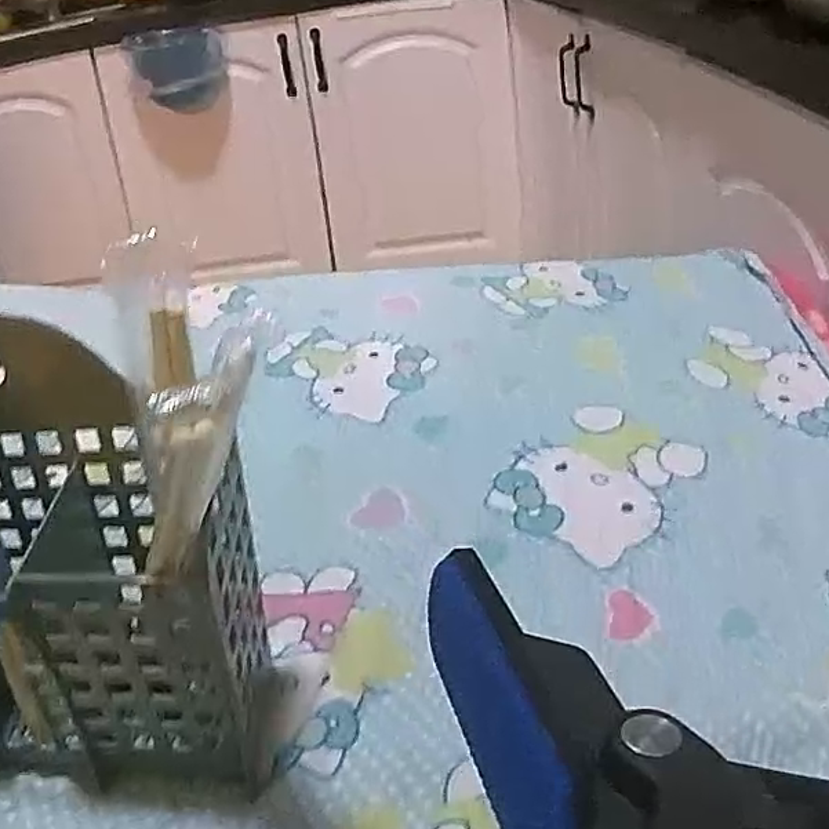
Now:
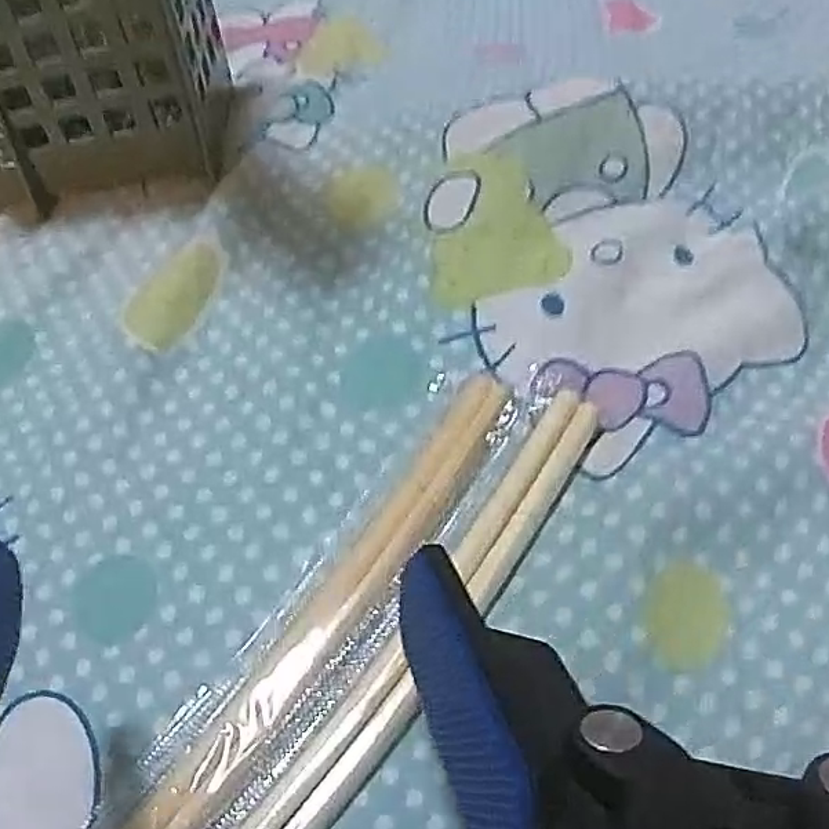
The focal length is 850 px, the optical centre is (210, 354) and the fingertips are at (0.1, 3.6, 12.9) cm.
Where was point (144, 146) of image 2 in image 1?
[195, 759]
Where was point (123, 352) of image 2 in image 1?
out of view
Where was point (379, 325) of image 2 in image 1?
out of view
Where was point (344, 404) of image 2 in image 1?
out of view
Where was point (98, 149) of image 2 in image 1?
[156, 754]
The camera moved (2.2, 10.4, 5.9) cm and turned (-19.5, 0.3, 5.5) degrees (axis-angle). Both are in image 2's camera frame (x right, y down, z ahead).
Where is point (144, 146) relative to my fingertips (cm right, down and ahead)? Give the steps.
In image 1: (195, 759)
Lens distortion: too large to triangulate
Depth by eye ≈ 24.7 cm
Right of the camera ≈ -2.0 cm
Down from the camera ≈ -6.2 cm
From the fingertips = (right, down, depth) - fingertips = (-2.0, -6.2, 24.7) - (0.1, 3.6, 12.9) = (-2.1, -9.8, 11.8) cm
Between the fingers? no
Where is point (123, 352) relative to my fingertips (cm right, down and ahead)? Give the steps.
In image 1: out of view, so can't triangulate
Depth by eye ≈ 21.0 cm
Right of the camera = (x - centre x) · depth / focal length = (123 - 210) · 21.0 / 850 = -2.1 cm
Down from the camera = (y - centre y) · depth / focal length = (352 - 354) · 21.0 / 850 = 0.0 cm
From the fingertips = (right, down, depth) - fingertips = (-2.1, 0.0, 21.0) - (0.1, 3.6, 12.9) = (-2.2, -3.6, 8.1) cm
Between the fingers? no
